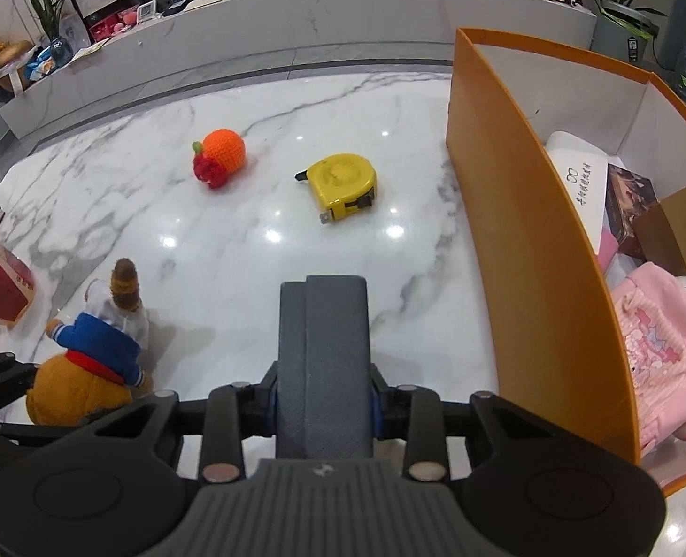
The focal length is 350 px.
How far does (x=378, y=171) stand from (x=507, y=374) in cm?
18.7

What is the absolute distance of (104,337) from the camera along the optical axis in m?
0.166

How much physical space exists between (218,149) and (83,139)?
336 millimetres

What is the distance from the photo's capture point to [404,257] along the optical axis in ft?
0.786

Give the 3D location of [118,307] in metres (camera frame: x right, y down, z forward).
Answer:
(-0.129, 0.016, 0.173)

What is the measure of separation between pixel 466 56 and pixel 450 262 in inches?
5.73

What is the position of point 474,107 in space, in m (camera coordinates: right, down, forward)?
(0.086, -0.112, 0.200)

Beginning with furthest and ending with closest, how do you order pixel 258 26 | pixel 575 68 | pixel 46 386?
pixel 258 26 > pixel 575 68 > pixel 46 386

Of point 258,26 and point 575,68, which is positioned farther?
point 258,26

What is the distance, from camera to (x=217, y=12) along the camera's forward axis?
1.099 meters

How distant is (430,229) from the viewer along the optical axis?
250mm

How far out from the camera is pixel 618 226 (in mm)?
220

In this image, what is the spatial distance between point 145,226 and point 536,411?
32.1 cm

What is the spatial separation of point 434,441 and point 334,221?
209 millimetres

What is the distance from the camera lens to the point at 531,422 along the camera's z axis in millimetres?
74

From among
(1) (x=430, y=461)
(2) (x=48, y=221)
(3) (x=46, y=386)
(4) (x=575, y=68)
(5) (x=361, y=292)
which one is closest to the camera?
(1) (x=430, y=461)

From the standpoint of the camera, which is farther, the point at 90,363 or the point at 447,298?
the point at 447,298

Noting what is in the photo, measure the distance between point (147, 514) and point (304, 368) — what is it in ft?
0.221

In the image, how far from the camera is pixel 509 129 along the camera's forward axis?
15.2 cm

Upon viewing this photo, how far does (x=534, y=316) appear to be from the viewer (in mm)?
143

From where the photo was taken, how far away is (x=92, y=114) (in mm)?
1303

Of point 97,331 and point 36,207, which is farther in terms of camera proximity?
point 36,207

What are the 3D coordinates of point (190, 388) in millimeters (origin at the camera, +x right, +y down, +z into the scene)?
(-97, 71, 205)
